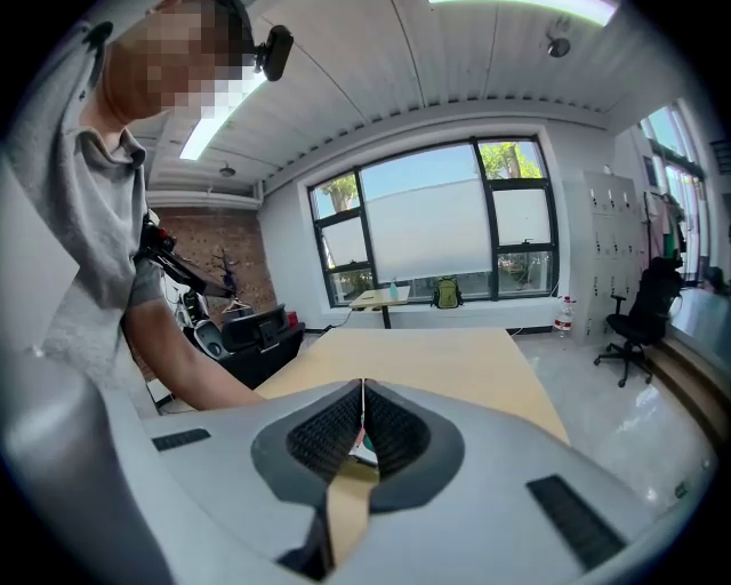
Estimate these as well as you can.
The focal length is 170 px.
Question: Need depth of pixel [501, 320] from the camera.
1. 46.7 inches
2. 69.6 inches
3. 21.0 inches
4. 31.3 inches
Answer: 2

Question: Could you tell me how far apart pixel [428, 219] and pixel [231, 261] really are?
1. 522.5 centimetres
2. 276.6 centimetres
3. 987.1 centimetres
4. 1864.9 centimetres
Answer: 2

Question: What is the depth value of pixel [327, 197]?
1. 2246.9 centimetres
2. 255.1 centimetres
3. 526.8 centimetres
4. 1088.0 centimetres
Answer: 2

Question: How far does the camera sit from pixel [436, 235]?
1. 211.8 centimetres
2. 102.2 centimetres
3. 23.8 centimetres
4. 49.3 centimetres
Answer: 1

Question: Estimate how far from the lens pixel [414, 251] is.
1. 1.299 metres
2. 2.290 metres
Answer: 2

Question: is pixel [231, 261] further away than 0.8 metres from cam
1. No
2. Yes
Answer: 2

